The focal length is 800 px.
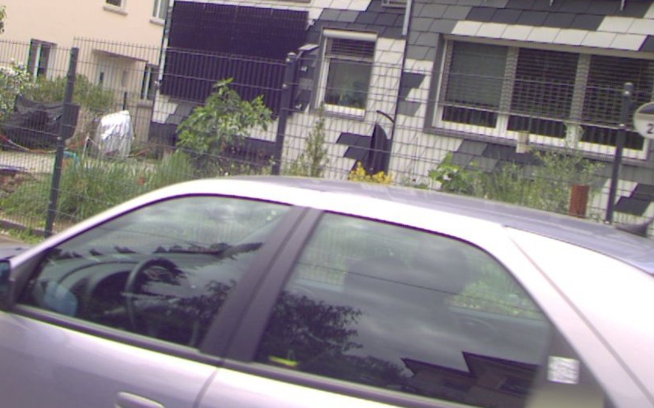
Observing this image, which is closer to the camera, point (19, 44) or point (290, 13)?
point (290, 13)

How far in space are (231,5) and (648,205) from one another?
9.43 metres

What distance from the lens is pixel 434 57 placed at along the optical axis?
13.6m

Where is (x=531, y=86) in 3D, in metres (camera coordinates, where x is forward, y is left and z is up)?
(13.35, -3.35, 1.89)

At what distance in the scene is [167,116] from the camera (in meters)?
18.0

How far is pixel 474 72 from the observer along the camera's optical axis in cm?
1387

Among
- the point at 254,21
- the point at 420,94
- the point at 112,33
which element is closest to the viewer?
the point at 420,94

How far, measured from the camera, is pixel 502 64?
13.6 m

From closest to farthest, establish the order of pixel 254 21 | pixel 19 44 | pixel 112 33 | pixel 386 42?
pixel 386 42
pixel 254 21
pixel 19 44
pixel 112 33

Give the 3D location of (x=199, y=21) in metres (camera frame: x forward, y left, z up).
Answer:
(17.48, 2.85, 3.92)

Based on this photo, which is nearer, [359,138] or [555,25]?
[555,25]

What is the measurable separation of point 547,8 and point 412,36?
225 centimetres

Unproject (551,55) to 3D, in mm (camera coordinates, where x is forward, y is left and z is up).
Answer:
(13225, -3648, 2352)

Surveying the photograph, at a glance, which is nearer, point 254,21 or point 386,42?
point 386,42

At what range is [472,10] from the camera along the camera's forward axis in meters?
13.3

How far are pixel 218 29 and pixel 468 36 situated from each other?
615 cm

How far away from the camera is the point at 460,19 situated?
1340 cm

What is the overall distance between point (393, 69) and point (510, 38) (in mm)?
2969

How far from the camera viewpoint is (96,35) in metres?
25.3

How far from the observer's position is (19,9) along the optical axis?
73.6ft

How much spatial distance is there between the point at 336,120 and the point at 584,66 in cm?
502

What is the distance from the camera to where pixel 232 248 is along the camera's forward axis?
3685 millimetres

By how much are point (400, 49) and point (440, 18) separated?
6.28ft
